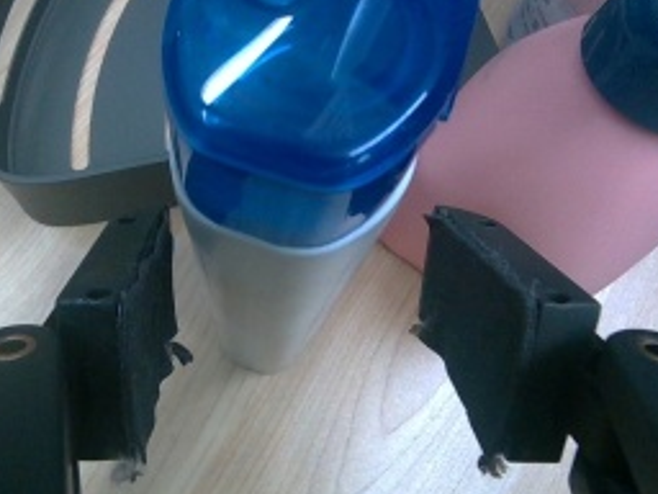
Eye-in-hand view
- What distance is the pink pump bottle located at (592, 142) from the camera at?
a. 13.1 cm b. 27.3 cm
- a
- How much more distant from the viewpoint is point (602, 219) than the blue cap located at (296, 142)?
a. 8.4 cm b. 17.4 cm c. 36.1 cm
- a
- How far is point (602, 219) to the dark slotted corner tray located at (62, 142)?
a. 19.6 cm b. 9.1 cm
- a
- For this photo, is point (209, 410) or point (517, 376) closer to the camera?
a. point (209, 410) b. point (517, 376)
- b
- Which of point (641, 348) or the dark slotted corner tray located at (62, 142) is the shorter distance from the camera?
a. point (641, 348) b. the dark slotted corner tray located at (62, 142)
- a
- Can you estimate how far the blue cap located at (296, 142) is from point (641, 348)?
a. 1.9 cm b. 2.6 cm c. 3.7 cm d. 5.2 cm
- d
